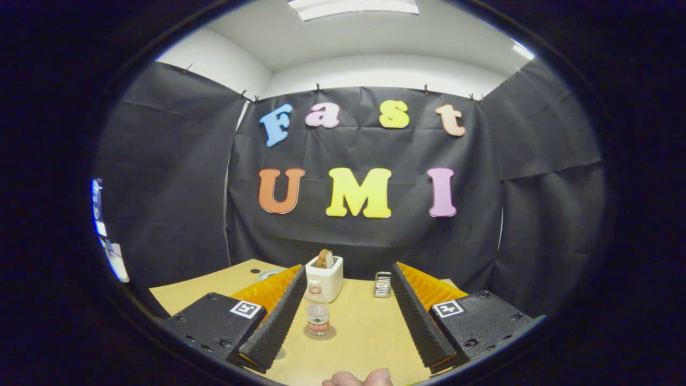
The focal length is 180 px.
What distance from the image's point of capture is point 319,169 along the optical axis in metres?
1.048

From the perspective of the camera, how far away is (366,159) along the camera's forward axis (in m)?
1.020

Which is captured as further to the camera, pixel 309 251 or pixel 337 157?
pixel 337 157

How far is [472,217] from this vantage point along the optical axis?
814mm

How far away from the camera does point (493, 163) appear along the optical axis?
83.1cm

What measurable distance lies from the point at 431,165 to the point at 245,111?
1718 millimetres

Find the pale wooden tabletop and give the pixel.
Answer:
(364, 338)

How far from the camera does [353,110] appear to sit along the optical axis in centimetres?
110.4

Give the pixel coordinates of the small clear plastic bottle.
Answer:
(318, 314)

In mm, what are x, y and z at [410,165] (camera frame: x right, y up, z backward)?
(363, 225, -959)

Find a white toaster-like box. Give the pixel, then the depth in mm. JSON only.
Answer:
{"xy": [327, 276], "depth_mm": 548}

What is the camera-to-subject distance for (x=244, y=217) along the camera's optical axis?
1.046m

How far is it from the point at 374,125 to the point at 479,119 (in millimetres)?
829

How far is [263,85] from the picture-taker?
1811 millimetres

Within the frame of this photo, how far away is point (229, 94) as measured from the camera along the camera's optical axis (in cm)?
106.0

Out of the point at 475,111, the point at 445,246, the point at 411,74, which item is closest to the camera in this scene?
the point at 445,246

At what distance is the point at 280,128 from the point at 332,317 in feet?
4.560

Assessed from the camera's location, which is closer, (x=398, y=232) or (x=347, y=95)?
(x=398, y=232)

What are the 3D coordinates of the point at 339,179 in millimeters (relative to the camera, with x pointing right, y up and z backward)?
(-50, 135, -1006)

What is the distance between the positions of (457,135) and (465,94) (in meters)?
0.722
